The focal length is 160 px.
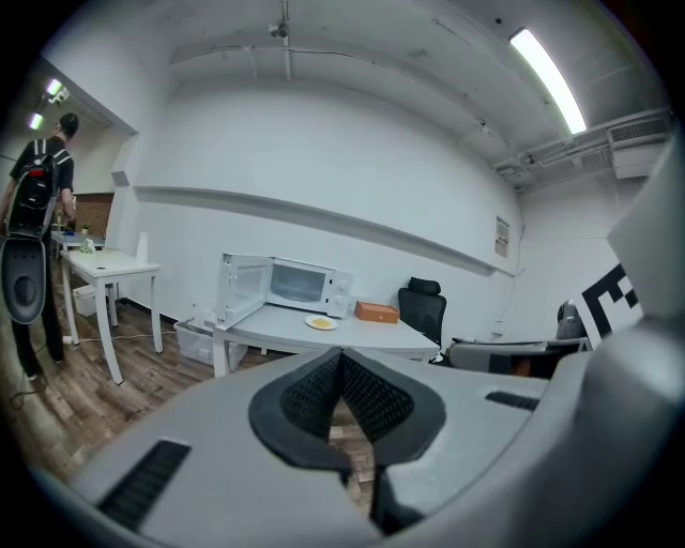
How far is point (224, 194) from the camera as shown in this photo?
1263 mm

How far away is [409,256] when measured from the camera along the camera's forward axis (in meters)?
1.720

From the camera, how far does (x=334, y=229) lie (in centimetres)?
155.9

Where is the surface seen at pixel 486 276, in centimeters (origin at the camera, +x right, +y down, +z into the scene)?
(221.4, 7.1, 198.6)

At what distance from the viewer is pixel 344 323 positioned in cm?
80.3

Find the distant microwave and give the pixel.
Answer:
[300,285]

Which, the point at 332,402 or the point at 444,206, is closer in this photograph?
the point at 332,402

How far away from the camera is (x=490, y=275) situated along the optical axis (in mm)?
2007

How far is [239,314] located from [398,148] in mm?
2049

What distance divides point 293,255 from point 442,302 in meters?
1.596

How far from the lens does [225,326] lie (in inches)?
17.67

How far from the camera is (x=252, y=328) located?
53.6 centimetres

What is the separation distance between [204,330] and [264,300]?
114.3 cm

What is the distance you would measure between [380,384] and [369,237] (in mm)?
1634

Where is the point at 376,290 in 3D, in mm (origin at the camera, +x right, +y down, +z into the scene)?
(365, 196, 1673)

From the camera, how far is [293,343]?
54.4 cm

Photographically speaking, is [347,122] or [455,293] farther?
[455,293]

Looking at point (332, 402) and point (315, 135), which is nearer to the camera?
point (332, 402)
